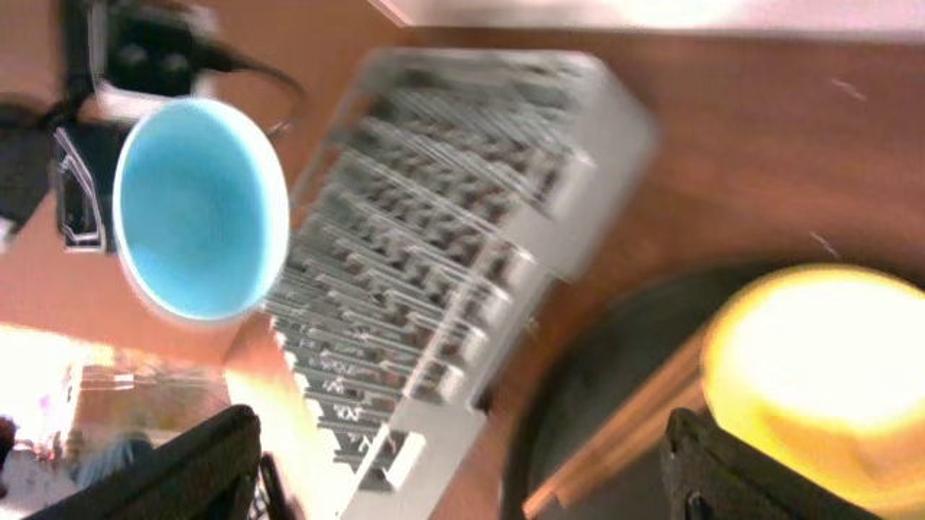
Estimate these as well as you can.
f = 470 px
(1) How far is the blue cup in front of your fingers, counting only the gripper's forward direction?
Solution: 17.3 cm
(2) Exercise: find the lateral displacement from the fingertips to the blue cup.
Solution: left: 14.2 cm
